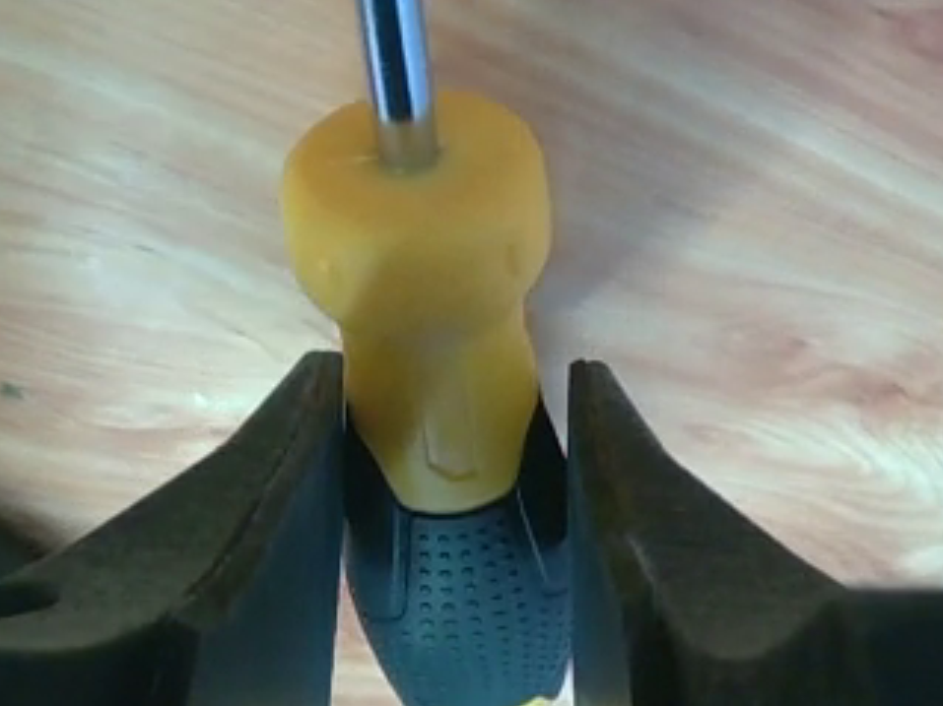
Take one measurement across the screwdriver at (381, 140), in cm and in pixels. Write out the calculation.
Actual span ≈ 2.2 cm
Opposite edges: (296, 146), (529, 132)
Span in pixels = √((529 − 296)² + (146 − 132)²) = 233 px
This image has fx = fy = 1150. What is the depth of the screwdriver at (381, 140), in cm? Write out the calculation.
Depth = focal length × actual span ÷ span in pixels = 1150 × 2.2 ÷ 233 = 10.9 cm
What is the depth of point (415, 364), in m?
0.112
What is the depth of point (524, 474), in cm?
10.3
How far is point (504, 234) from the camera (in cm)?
10.6
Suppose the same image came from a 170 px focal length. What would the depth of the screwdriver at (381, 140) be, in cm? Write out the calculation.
Depth = focal length × actual span ÷ span in pixels = 170 × 2.2 ÷ 233 = 1.6 cm
